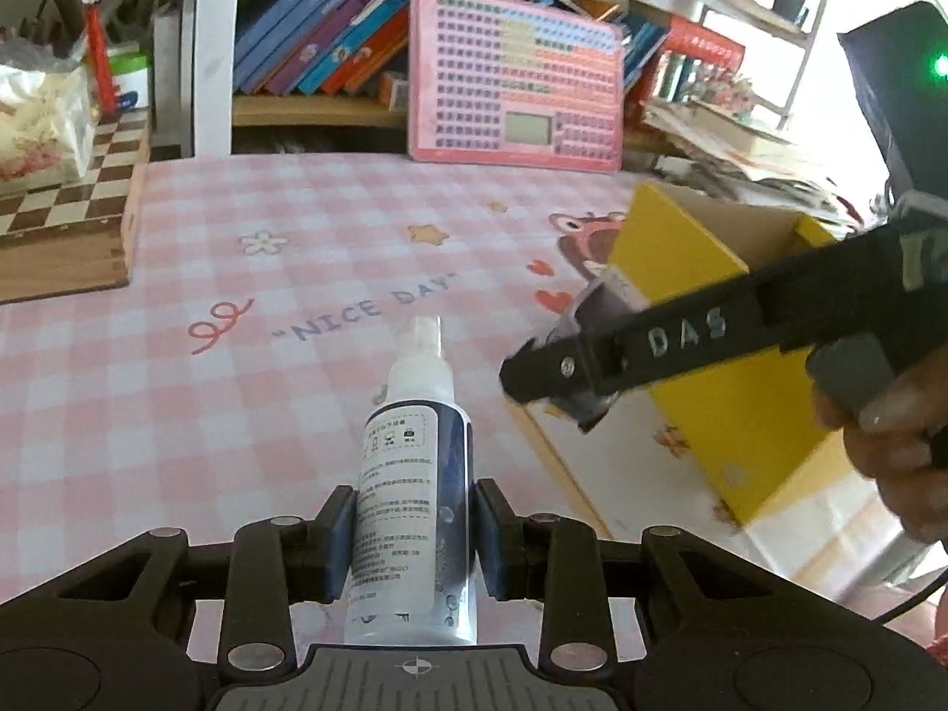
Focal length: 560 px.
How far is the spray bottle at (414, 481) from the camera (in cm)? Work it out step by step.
Physical size ≈ 2.9 cm
Edges: (358, 482), (474, 480)
Apparent size = sqrt((474 - 358)^2 + (482 - 480)^2) = 116 px
Depth = focal length * physical size / apparent size = 560 * 2.9 / 116 = 14.0 cm
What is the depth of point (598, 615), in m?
0.068
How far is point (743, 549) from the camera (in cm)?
28.0
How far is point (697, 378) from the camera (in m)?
0.326
